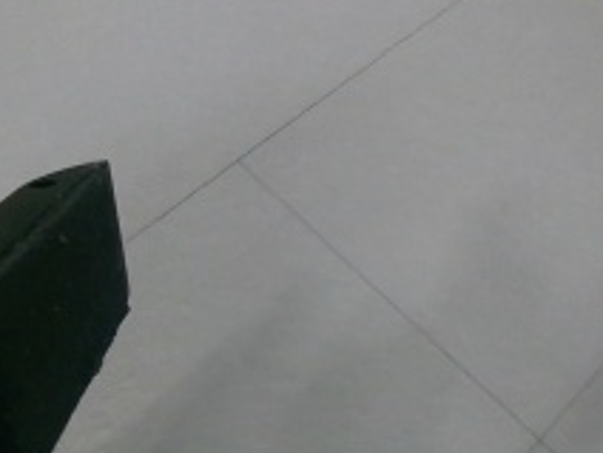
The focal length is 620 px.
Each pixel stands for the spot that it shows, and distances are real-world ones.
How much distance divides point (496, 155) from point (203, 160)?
7.3 cm

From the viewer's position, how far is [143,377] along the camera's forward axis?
5.04 inches

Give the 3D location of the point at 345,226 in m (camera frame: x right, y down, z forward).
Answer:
(0.010, 0.000, 0.144)

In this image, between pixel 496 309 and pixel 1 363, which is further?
pixel 496 309

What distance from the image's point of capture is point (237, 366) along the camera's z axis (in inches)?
5.05

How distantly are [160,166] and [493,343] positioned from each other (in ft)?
0.293

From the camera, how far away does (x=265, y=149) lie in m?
0.156

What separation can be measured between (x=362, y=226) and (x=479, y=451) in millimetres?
55

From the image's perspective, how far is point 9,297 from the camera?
7.0cm

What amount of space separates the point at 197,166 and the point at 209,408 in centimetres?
6.0

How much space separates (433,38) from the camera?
0.173 meters

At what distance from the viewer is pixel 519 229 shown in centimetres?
14.1

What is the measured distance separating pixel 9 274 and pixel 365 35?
130 millimetres

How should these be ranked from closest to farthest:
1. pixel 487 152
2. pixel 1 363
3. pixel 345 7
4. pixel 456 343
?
pixel 1 363 < pixel 456 343 < pixel 487 152 < pixel 345 7

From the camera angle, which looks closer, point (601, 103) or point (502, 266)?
point (502, 266)

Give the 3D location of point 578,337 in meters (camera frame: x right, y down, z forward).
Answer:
(0.059, 0.024, 0.127)

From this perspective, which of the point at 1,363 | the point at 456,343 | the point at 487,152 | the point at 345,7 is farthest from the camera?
the point at 345,7

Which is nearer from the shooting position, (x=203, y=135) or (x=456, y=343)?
(x=456, y=343)

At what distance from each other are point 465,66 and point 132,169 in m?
0.091

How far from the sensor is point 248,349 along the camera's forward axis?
13.0 cm

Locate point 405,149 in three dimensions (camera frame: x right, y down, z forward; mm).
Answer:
(26, -19, 154)

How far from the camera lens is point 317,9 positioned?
181 mm

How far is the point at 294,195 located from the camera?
0.489 ft
